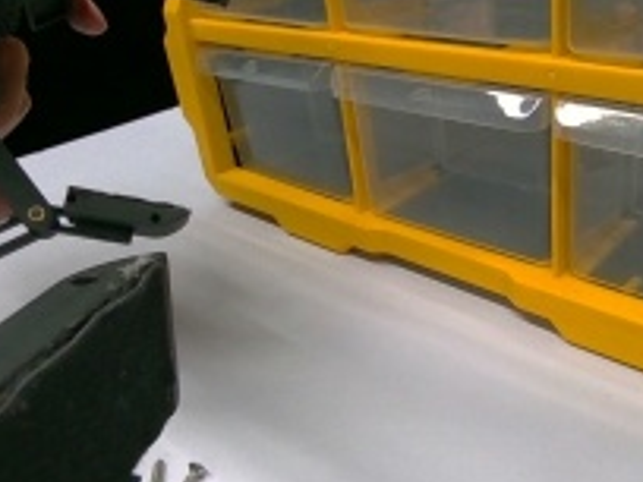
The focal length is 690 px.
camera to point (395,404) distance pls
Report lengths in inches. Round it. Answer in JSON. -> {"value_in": 11}
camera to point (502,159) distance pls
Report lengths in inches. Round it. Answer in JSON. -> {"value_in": 11}
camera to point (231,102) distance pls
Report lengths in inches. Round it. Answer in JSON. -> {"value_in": 17}
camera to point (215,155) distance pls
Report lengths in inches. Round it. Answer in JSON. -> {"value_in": 18}
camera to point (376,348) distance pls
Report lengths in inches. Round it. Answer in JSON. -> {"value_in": 12}
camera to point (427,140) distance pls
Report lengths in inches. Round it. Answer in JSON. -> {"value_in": 12}
